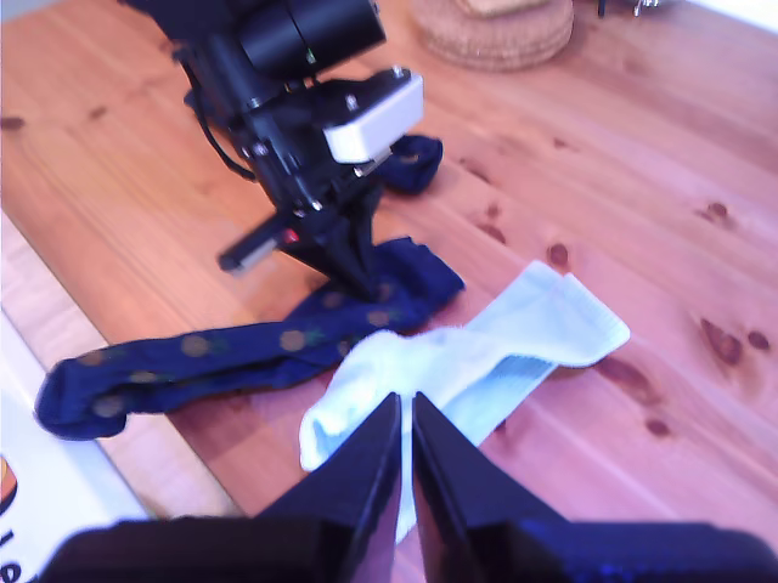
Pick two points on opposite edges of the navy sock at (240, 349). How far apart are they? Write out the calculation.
Actual span ≈ 27.3 cm
Opposite edges: (41, 423), (453, 272)
Span in pixels = √((453 − 41)² + (423 − 272)²) = 439 px
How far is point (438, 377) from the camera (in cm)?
31.9
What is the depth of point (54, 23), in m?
0.666
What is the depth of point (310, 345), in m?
0.362
